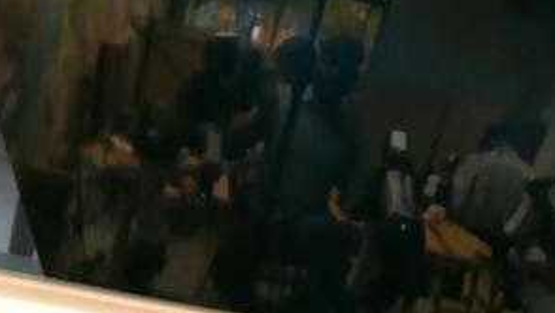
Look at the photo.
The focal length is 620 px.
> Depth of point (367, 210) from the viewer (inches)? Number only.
23.4
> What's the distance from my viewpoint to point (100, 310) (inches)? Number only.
21.3
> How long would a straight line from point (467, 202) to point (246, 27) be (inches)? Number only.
10.8
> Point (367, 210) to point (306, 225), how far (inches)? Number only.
2.4
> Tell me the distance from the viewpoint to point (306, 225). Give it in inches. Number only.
23.3
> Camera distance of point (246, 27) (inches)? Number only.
22.0
